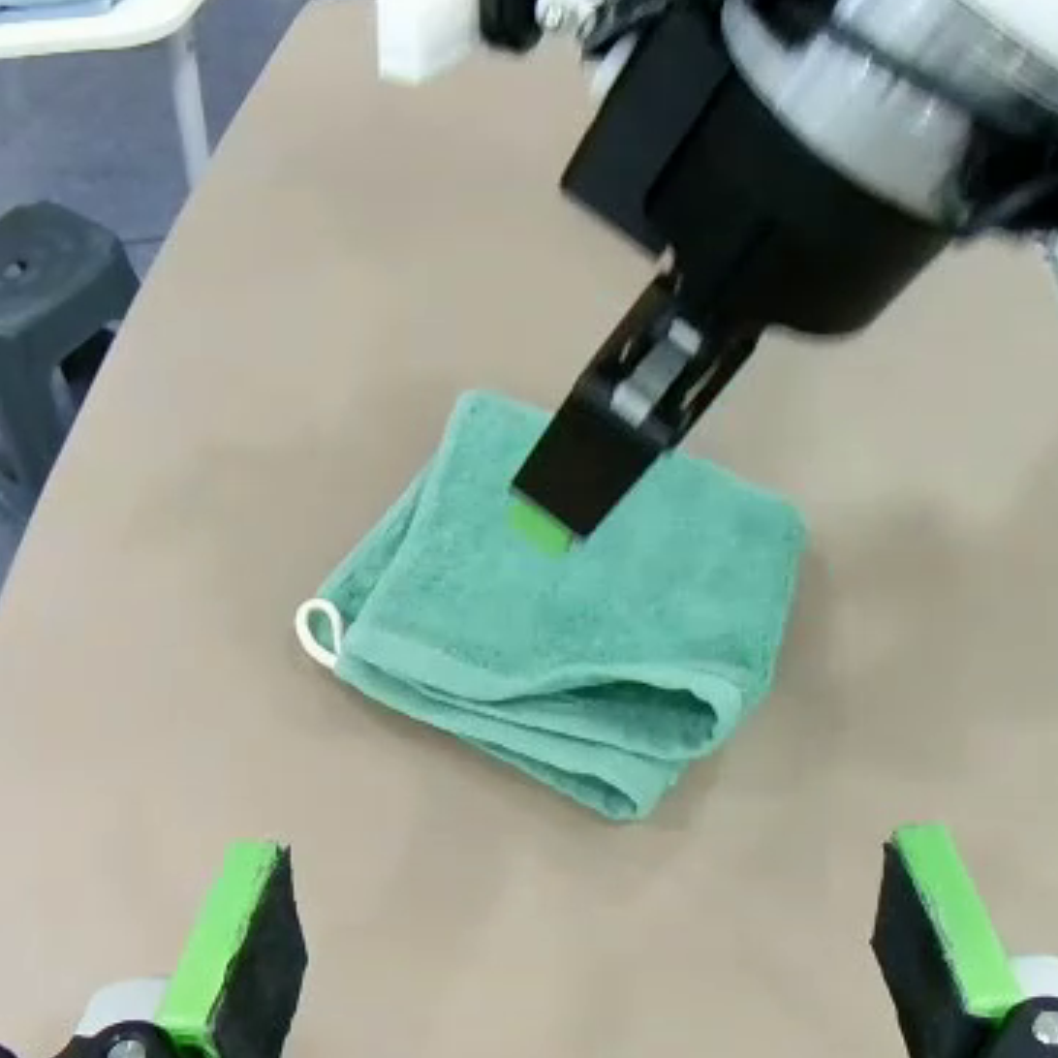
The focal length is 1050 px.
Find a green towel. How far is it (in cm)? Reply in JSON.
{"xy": [600, 667], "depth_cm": 43.4}
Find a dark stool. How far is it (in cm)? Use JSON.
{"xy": [18, 312], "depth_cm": 123.2}
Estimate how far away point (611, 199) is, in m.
0.261
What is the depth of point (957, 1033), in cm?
10.0
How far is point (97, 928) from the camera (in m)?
0.367
